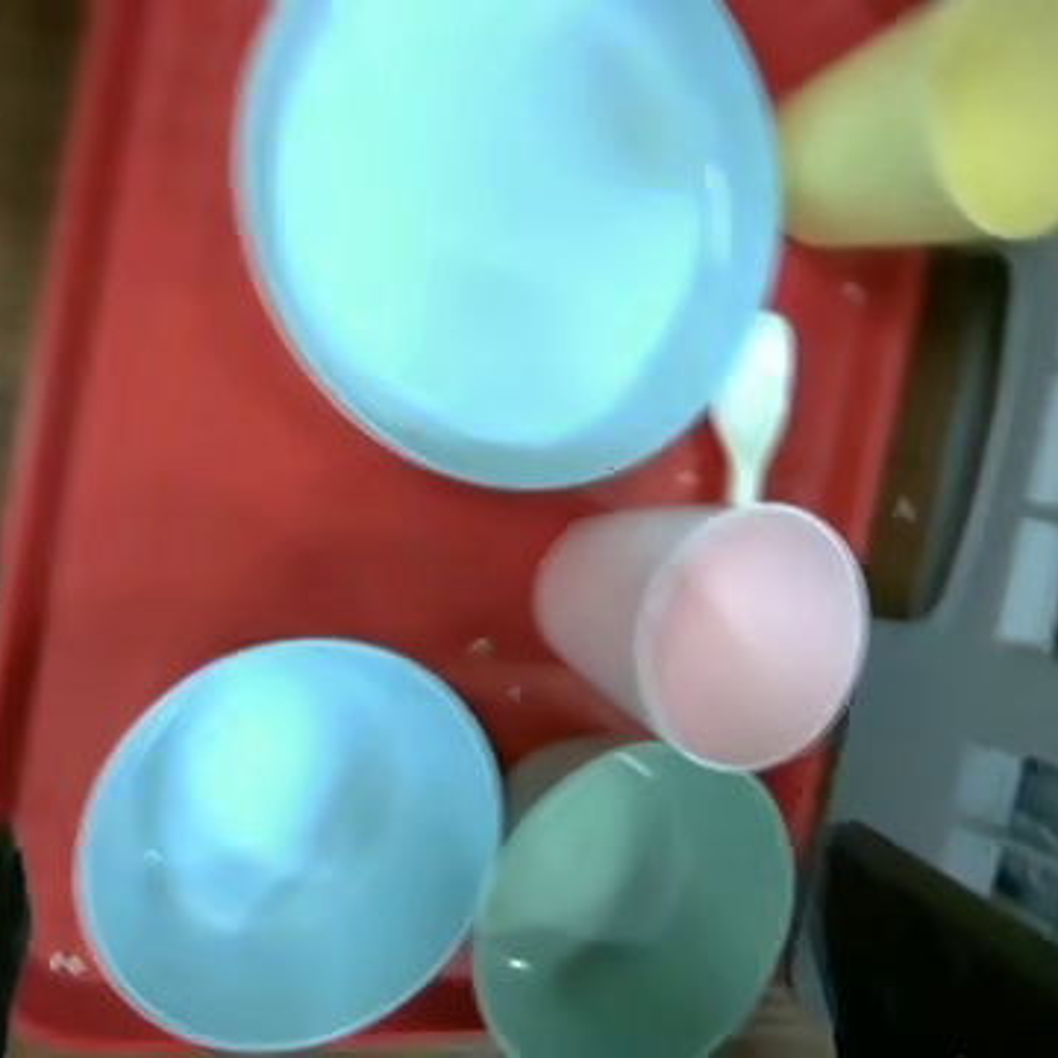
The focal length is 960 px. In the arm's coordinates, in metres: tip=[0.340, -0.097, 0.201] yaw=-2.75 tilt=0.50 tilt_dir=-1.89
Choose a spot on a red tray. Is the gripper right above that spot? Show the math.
Red tray: pixel (221, 527)
Where the gripper would land: (191, 584)
Gap right in the image ≈ 0.009 m
Gap up in the image ≈ 0.018 m
Image right, in the arm's axes = (cos(yaw), sin(yaw)) = (cos(-2.75), sin(-2.75)) = (-0.924, -0.382)
Image up, in the arm's axes = (-sin(yaw), cos(yaw)) = (0.382, -0.924)
Move = gap right × image right + gap up × image up = 0.009 × (-0.924, -0.382) + 0.018 × (0.382, -0.924) = (-0.001, -0.020) m
Target = tip + move = (0.340, -0.097) + (-0.001, -0.020) = (0.339, -0.117) m
Length of the move = √((-0.001)² + (-0.020)²) = 0.02002 m
Lined up (within 0.02 m)? 0.02002 ≥ 0.02, so no
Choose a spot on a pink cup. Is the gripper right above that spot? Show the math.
Pink cup: pixel (703, 601)
Where the gripper would land: (191, 584)
Gap right in the image ≈ 0.161 m
Gap up in the image ≈ -0.006 m
Image right, in the arm's axes = (cos(yaw), sin(yaw)) = (cos(-2.75), sin(-2.75)) = (-0.924, -0.382)
Image up, in the arm's axes = (-sin(yaw), cos(yaw)) = (0.382, -0.924)
Move = gap right × image right + gap up × image up = 0.161 × (-0.924, -0.382) + (-0.006) × (0.382, -0.924) = (-0.151, -0.056) m
Target = tip + move = (0.340, -0.097) + (-0.151, -0.056) = (0.189, -0.153) m
Length of the move = √((-0.151)² + (-0.056)²) = 0.161 m
Lined up (within 0.02 m)? 0.161 ≥ 0.02, so no
